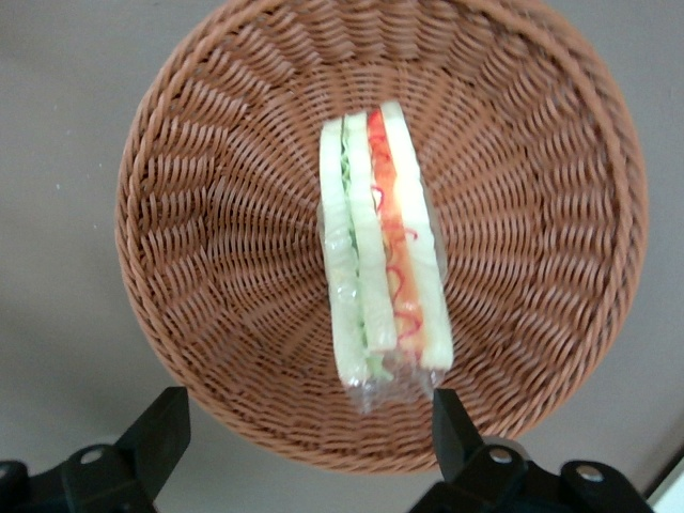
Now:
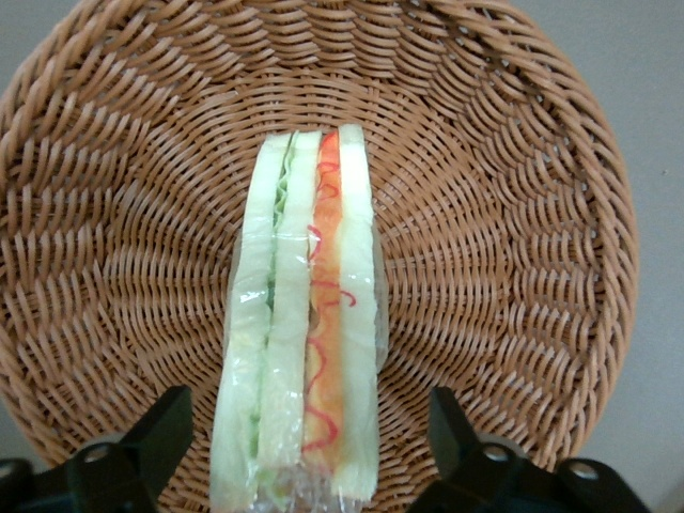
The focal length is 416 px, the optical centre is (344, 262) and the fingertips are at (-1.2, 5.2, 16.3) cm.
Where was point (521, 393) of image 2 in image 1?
[561, 302]
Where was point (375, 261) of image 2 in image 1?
[427, 205]
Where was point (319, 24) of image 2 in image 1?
[352, 25]
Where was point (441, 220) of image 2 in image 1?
[474, 168]
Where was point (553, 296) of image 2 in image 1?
[578, 217]
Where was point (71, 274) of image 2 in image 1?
[186, 258]
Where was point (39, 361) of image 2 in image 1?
[177, 326]
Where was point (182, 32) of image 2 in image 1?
[248, 54]
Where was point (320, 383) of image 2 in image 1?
[402, 294]
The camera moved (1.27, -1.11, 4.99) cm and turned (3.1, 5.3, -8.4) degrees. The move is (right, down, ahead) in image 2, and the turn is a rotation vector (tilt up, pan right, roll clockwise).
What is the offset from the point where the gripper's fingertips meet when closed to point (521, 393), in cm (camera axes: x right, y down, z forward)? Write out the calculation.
Same point in image 1: (561, 302)
Lens distortion: small
Corrected for the turn = (561, 302) rotated by (-3.1, -5.3, 8.4) degrees = (507, 350)
Parallax in y = 350 - 393 = -43 px
Pixels from centre = 350 - 262 = 88 px
Depth = (focal length · move down - pixels from centre · move ahead) / parallax = (416 · (-1.11) - 88 · 4.99) / (-43) = (-461.76 - 439.12) / (-43) = -900.88 / (-43) = 21.0 cm
Right of the camera = (x - centre x) · depth / focal length = (521 - 344) · 21.0 / 416 = 8.9 cm
Down from the camera = (y - centre y) · depth / focal length = (393 - 262) · 21.0 / 416 = 6.6 cm
Offset = (right, down, depth) - fingertips = (8.9, 6.6, 21.0) - (-1.2, 5.2, 16.3) = (10.1, 1.4, 4.7) cm
Between the fingers? no
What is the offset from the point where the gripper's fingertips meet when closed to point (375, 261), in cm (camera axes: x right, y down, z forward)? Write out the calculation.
Same point in image 1: (427, 205)
Lens distortion: small
Corrected for the turn = (427, 205) rotated by (-3.1, -5.3, 8.4) degrees = (393, 238)
Parallax in y = 238 - 261 = -23 px
Pixels from centre = 238 - 262 = -24 px
Depth = (focal length · move down - pixels from centre · move ahead) / parallax = (416 · (-1.11) - (-24) · 4.99) / (-23) = (-461.76 - (-119.76)) / (-23) = -342 / (-23) = 14.9 cm
Right of the camera = (x - centre x) · depth / focal length = (375 - 344) · 14.9 / 416 = 1.1 cm
Down from the camera = (y - centre y) · depth / focal length = (261 - 262) · 14.9 / 416 = 0.0 cm
Offset = (right, down, depth) - fingertips = (1.1, 0.0, 14.9) - (-1.2, 5.2, 16.3) = (2.3, -5.2, -1.4) cm
Between the fingers? no
